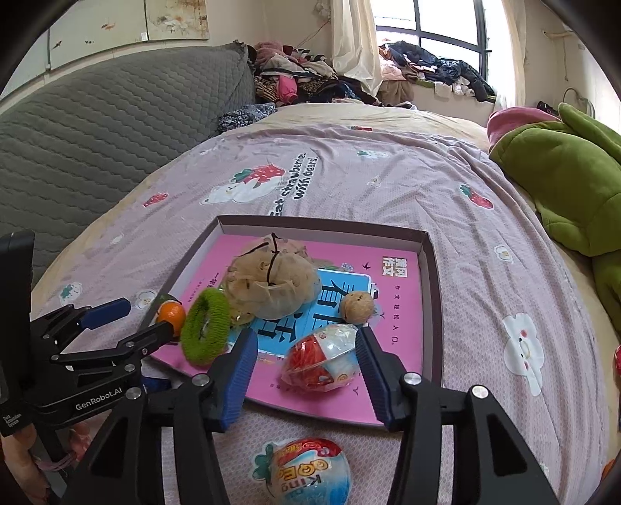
Pixel (297, 195) sits 39.8 centimeters from the camera.
The bed sheet at (349, 187) sits 40.5 centimeters from the camera.
Pixel (151, 291) sits 28.0 centimeters from the camera.
The wrapped egg at (307, 472) sits 10.1 centimeters from the camera.
Pixel (117, 267) sits 32.1 centimeters from the camera.
